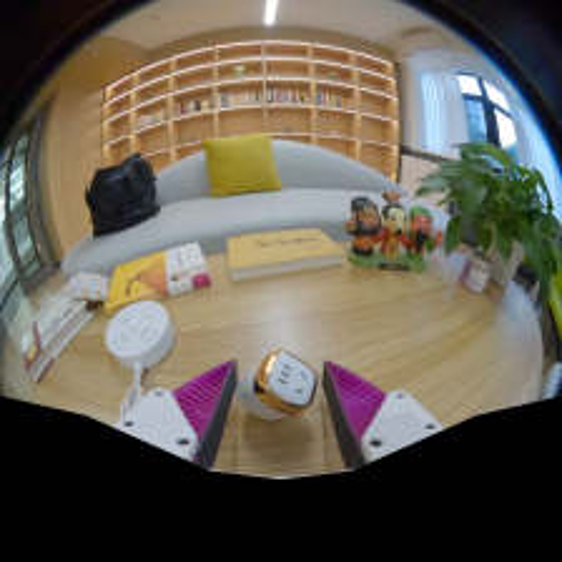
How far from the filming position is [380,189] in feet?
4.058

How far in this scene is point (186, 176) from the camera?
107.7cm

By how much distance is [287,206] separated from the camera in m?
0.883

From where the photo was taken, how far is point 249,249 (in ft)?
1.306

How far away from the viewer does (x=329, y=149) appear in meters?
2.416

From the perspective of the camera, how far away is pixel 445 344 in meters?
0.227

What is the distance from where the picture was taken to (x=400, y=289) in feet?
1.084

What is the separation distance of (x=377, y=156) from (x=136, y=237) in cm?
308.8

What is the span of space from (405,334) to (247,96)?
2.808 meters

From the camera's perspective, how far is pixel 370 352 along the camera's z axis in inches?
9.26

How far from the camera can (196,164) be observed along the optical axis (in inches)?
42.32

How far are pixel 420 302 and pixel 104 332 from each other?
0.506 meters

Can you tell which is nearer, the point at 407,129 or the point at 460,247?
the point at 460,247

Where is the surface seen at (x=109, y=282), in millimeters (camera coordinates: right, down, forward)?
(-349, 4, 342)

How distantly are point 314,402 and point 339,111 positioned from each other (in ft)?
9.842

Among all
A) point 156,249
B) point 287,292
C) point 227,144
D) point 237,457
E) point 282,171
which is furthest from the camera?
point 282,171

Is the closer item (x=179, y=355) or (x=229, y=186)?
(x=179, y=355)

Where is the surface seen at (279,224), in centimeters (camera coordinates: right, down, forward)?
(-0.6, -20.0, 77.5)

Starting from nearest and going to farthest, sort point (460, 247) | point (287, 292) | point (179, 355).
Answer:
1. point (179, 355)
2. point (287, 292)
3. point (460, 247)

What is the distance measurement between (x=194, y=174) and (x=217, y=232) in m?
0.632

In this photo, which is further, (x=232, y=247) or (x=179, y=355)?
(x=232, y=247)

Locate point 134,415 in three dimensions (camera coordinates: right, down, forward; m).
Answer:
(-0.066, 0.061, 0.066)

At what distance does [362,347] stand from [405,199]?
1230 millimetres
